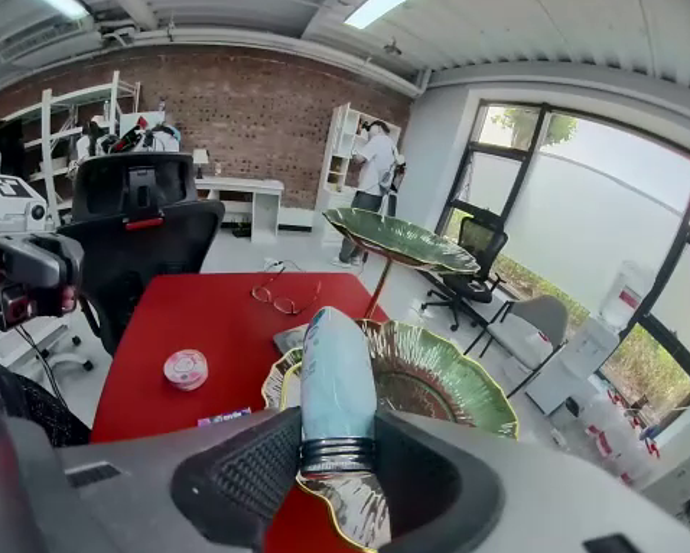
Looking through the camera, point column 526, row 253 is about 211cm away.
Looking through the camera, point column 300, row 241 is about 324cm away.
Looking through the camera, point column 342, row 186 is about 329cm away.
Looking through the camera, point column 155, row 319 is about 37cm away.
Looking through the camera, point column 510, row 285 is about 229cm away.
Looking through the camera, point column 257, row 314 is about 47cm away.
